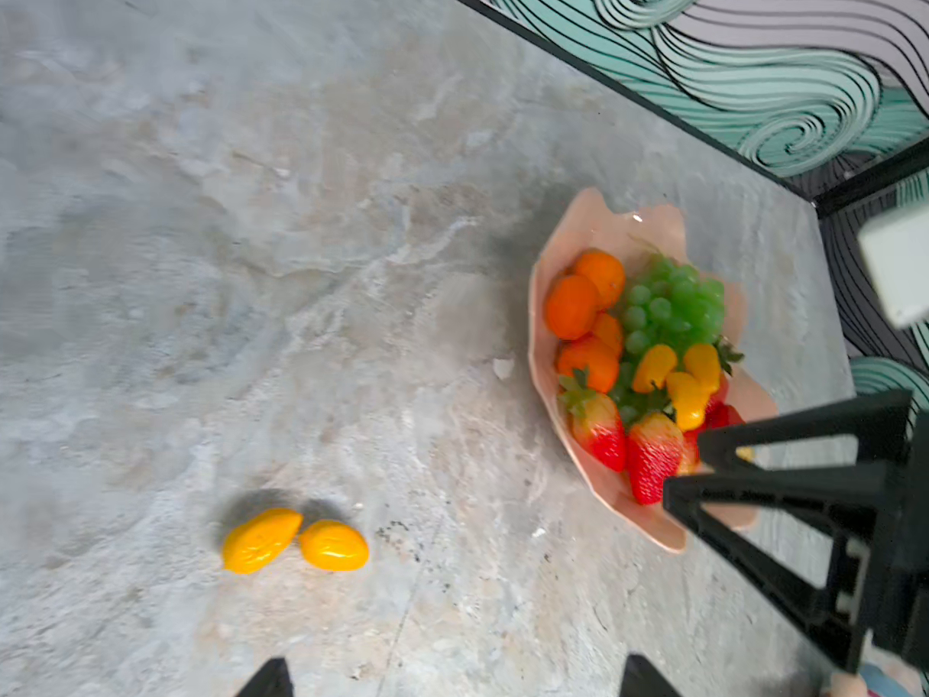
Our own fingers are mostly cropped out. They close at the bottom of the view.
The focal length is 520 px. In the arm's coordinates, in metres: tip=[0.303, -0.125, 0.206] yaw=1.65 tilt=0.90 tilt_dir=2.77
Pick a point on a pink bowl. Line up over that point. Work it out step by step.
Pink bowl: at (535, 294)
Spot straight below the gripper: (257, 609)
Offset right in the picture ≈ 0.135 m
Offset up in the picture ≈ 0.169 m
Picture right, in the arm's axes = (cos(yaw), sin(yaw)) = (cos(1.65), sin(1.65)) = (-0.079, 0.997)
Picture up, in the arm's axes = (-sin(yaw), cos(yaw)) = (-0.997, -0.079)
Move = offset right * picture right + offset up * picture up = 0.135 * (-0.079, 0.997) + 0.169 * (-0.997, -0.079) = (-0.179, 0.121) m
New position = tip + move = (0.303, -0.125) + (-0.179, 0.121) = (0.124, -0.004) m
Length of the move = sqrt((-0.179)^2 + 0.121^2) = 0.216 m
Lined up already (within 0.02 m)? 0.216 >= 0.02, so no
